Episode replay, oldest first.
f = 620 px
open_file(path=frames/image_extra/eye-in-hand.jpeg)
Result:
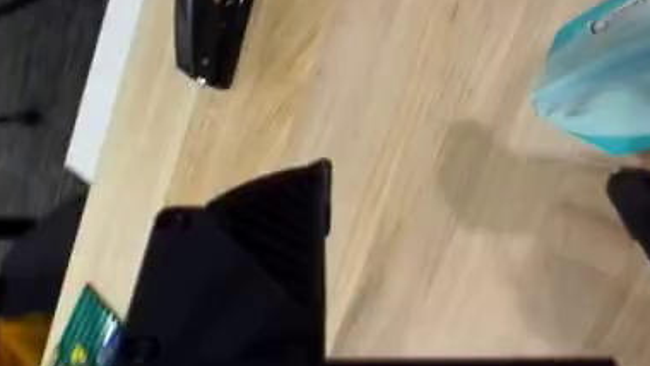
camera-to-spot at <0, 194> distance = 2.115 meters
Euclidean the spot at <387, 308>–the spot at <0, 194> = 2.042 meters
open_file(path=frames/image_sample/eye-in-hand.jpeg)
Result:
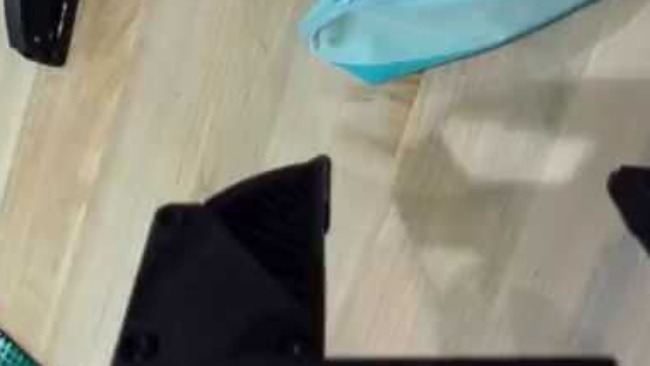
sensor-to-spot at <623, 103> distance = 0.361 meters
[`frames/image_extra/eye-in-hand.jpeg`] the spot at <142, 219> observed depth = 0.531 meters
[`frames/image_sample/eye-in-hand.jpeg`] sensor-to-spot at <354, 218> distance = 0.427 meters
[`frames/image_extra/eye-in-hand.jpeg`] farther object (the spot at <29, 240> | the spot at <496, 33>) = The spot at <29, 240>
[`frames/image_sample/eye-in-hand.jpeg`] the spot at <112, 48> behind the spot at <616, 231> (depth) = 0.129 meters
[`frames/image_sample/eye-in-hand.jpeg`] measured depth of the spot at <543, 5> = 0.338 meters
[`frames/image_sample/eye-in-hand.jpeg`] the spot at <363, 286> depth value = 0.428 meters
